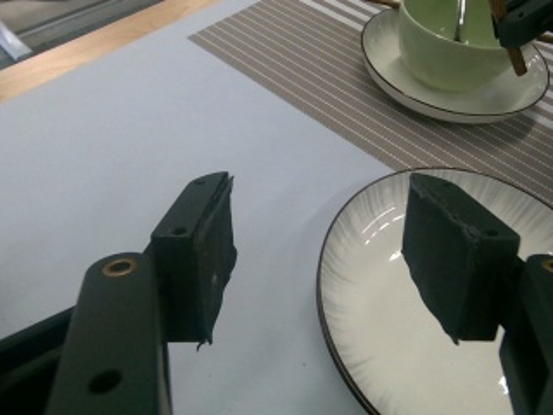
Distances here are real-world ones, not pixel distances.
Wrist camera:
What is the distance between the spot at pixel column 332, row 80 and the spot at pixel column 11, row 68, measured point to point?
33.8 cm
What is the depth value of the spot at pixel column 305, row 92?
36.2 cm
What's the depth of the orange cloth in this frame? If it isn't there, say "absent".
absent
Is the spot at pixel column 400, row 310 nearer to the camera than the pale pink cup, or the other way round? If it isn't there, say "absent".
absent
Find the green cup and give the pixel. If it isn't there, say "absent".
column 438, row 38
